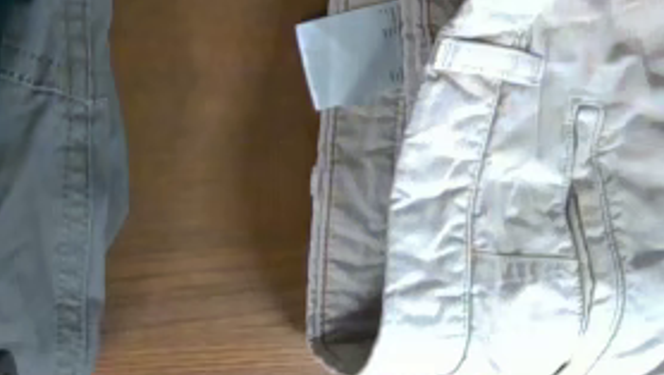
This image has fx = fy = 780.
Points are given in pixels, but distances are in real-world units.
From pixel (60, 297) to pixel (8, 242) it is twenty-six millimetres.
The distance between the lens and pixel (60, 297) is two hundred sixty-three millimetres.
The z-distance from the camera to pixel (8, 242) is two hundred fifty-one millimetres.
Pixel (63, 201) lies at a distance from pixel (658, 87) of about two hundred forty-eight millimetres.
